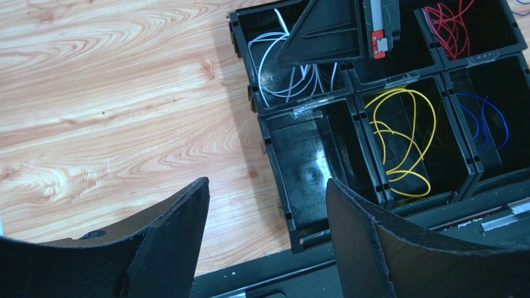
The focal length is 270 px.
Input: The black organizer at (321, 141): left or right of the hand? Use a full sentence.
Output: To bring the tool in line with the black organizer at (321, 141), nudge it right.
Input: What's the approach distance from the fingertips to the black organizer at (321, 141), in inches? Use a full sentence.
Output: Looking down the gripper's axis, the fingertips are behind the black organizer at (321, 141) by 7.3 inches.
